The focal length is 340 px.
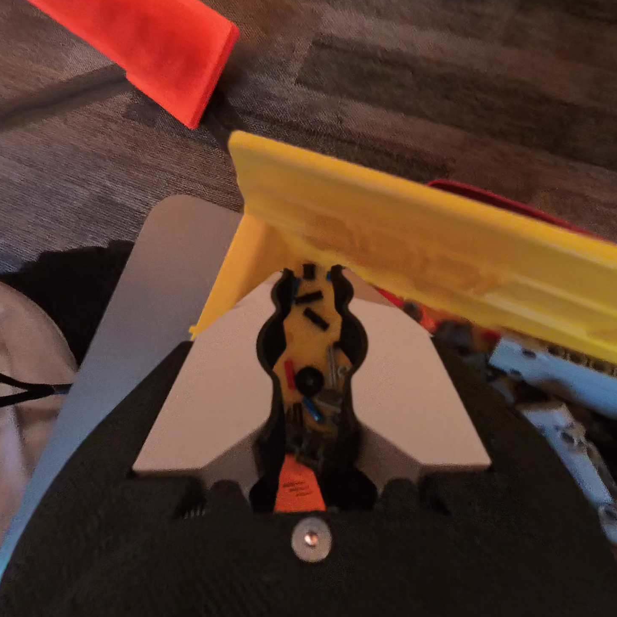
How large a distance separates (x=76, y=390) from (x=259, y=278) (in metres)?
0.149

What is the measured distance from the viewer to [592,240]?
0.079 metres

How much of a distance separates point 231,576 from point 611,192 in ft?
3.618

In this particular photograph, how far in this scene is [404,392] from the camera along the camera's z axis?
0.258 ft

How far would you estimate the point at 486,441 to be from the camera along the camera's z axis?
68 mm

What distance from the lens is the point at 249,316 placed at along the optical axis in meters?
0.105

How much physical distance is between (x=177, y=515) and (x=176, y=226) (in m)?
0.189

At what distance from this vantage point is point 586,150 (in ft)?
2.675

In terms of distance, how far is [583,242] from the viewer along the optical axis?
0.079m

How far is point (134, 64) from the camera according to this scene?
2.813 ft

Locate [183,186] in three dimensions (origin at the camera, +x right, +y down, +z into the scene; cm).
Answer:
(-36.9, -36.6, 101.5)

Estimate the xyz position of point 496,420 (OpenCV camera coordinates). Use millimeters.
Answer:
(40, 23, 72)

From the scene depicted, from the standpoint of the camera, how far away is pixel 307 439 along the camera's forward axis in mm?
181

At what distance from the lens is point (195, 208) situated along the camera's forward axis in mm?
214

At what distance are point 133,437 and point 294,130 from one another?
41.12 inches

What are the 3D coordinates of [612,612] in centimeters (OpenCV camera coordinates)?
(4.1, 4.1, 4.6)
